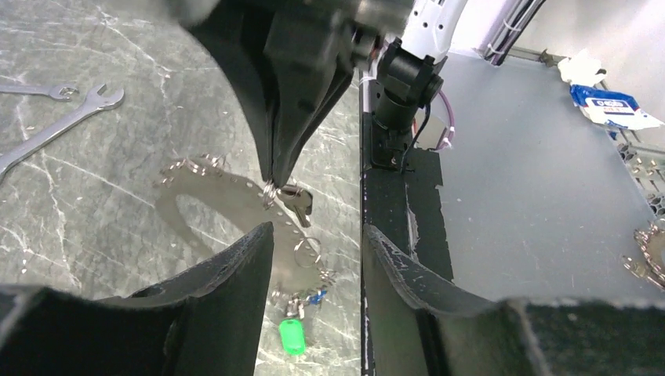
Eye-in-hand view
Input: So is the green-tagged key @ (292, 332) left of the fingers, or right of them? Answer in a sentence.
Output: The lateral correction needed for the green-tagged key @ (292, 332) is to the left.
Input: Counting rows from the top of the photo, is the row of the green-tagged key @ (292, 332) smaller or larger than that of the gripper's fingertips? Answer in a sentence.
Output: The row number is larger for the green-tagged key @ (292, 332).
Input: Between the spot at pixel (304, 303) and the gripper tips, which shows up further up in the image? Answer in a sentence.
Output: The gripper tips are further up in the image.
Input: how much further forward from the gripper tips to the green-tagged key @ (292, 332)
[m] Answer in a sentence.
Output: The green-tagged key @ (292, 332) lies ahead of the gripper tips, along the gripper axis, by 0.022m.
